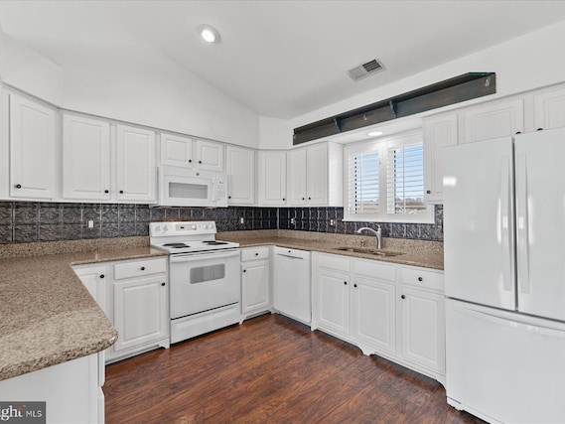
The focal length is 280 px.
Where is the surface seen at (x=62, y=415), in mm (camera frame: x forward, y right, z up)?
(903, -675, -626)

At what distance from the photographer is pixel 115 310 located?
8.20 feet

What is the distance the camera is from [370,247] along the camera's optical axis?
3.19 metres

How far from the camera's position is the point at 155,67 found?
10.1 ft

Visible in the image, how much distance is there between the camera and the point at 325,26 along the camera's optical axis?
2.29 m

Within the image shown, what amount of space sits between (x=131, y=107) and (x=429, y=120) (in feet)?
9.30

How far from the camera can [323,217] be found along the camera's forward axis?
3.87 meters

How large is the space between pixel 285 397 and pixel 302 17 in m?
2.90

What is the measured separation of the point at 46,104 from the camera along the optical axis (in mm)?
2410

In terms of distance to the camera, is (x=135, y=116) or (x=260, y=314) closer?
(x=135, y=116)

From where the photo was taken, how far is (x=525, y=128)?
192 cm

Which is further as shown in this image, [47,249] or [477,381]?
[47,249]

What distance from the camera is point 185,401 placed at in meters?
2.00

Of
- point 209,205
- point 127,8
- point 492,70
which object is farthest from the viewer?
point 209,205

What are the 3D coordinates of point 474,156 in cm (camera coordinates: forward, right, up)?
(176, 123, 36)

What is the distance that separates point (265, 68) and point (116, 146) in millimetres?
1694

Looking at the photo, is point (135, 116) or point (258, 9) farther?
point (135, 116)

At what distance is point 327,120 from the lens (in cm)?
338

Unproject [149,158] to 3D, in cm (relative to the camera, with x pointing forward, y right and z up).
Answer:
(303, -139, 56)

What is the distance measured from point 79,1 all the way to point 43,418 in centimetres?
320

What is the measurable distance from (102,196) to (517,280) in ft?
10.9

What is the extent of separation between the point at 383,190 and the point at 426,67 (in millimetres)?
1270

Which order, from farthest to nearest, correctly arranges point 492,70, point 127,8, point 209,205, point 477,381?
point 209,205
point 127,8
point 492,70
point 477,381
